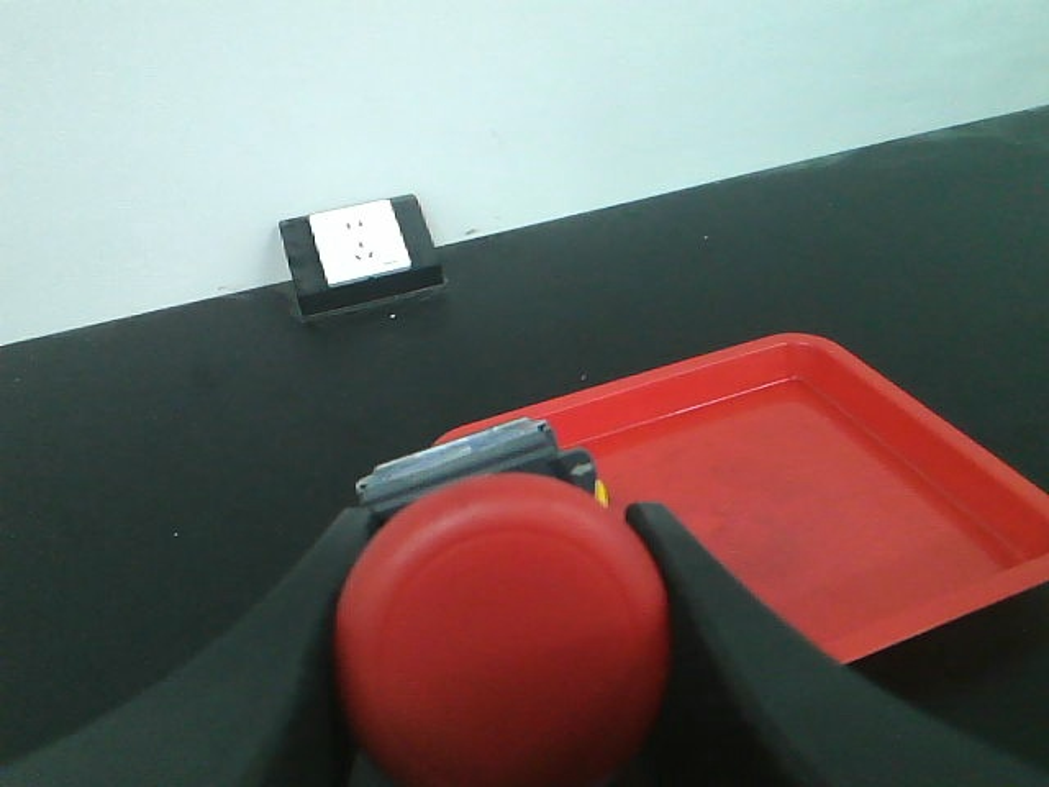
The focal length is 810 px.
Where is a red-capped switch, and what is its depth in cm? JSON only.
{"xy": [504, 632], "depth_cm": 9.0}
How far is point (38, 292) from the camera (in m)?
0.802
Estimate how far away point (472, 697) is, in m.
0.089
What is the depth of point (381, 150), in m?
0.841
